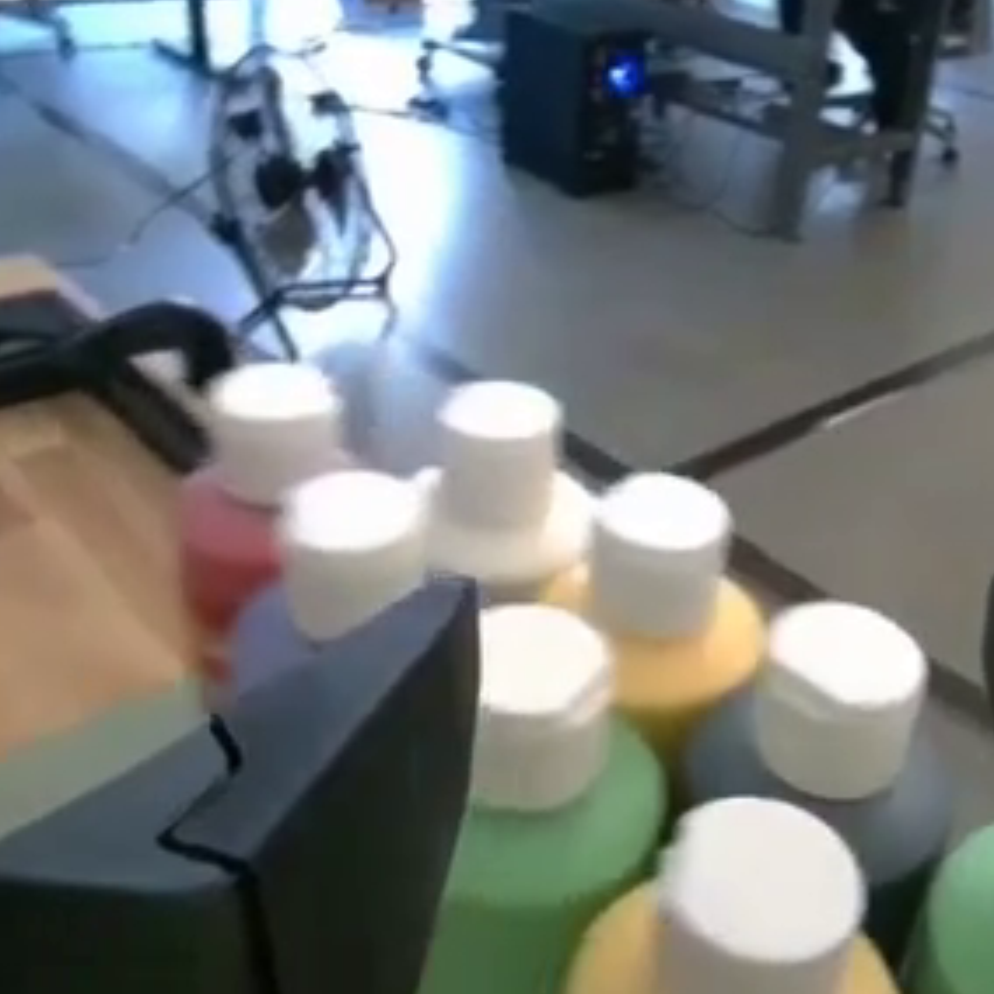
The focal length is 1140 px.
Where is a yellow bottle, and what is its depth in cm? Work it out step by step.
Position in the image: (652, 589)
Edge pixels: (596, 516), (737, 685)
Size in pixels = sqrt((737 - 596)**2 + (685 - 516)**2) = 220 px
Physical size ~ 4.2 cm
Distance = focal length * physical size / size in pixels = 1140 * 4.2 / 220 = 21.8 cm
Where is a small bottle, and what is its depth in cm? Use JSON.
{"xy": [733, 978], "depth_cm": 14.5}
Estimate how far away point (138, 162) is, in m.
3.09
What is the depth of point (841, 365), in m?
2.54
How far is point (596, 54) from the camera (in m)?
3.14
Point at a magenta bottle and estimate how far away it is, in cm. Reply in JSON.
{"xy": [274, 400], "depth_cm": 24.4}
